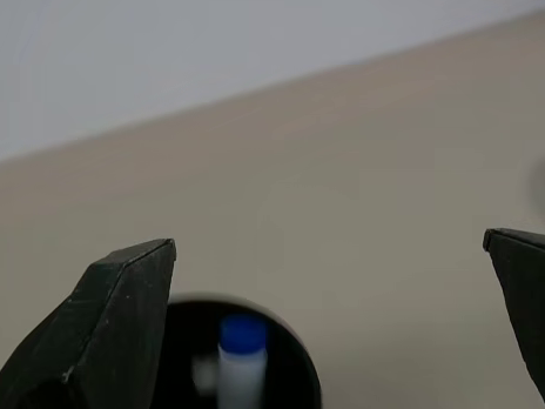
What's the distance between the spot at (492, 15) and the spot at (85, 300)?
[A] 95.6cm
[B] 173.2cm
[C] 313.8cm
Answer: [A]
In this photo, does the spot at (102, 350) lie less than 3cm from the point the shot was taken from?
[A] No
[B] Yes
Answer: [A]
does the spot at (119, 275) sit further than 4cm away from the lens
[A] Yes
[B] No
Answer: [A]
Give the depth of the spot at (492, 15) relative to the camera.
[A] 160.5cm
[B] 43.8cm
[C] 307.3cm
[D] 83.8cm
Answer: [D]
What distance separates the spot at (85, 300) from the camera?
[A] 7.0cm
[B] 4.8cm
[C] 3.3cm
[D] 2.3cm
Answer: [A]
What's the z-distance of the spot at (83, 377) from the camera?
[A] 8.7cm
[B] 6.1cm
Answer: [B]
